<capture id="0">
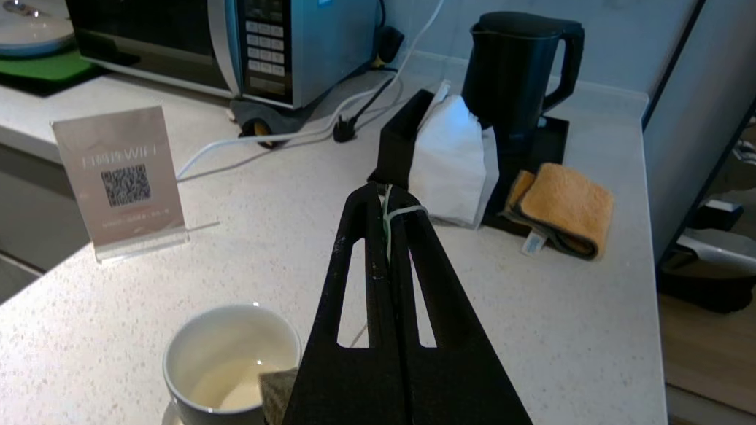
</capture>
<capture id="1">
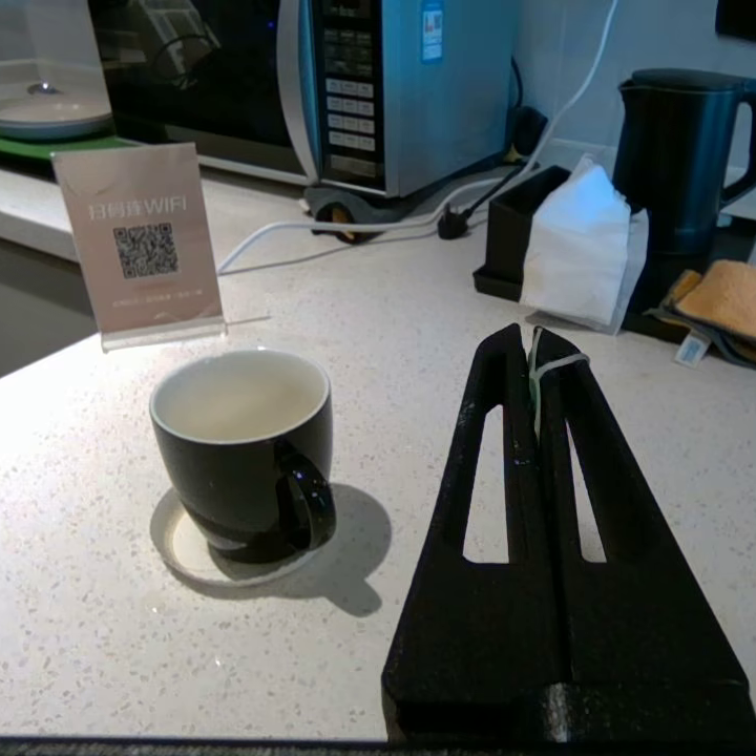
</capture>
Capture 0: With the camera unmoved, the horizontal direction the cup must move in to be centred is right.
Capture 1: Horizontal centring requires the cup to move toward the right.
